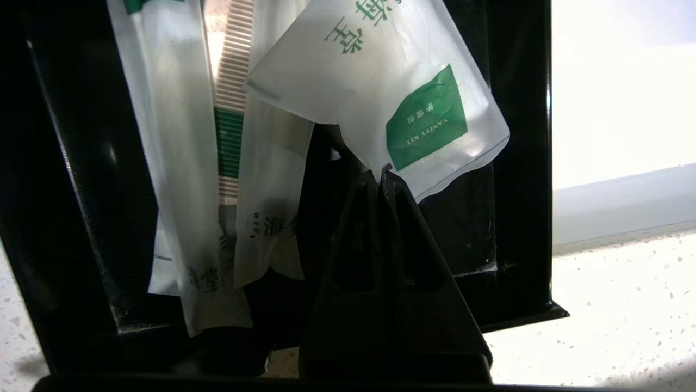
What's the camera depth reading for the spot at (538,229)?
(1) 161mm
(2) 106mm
1
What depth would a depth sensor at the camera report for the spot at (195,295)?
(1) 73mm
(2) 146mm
2
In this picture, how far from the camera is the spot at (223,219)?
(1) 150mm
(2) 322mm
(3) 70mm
1
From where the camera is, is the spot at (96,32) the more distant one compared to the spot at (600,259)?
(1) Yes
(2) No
2
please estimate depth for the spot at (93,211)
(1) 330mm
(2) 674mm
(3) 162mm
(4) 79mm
3
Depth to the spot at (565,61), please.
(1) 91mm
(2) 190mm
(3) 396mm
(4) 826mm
2
